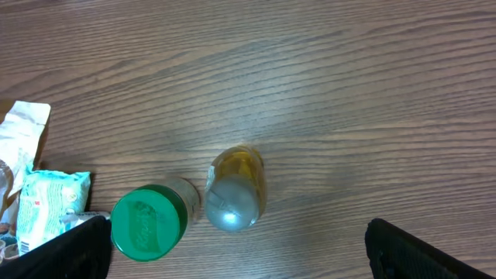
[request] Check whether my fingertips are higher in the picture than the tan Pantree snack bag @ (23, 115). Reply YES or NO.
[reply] NO
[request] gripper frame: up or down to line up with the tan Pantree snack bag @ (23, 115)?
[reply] down
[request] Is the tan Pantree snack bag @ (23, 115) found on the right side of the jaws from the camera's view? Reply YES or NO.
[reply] NO
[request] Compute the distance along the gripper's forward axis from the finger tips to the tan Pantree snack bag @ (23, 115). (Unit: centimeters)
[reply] 21.9
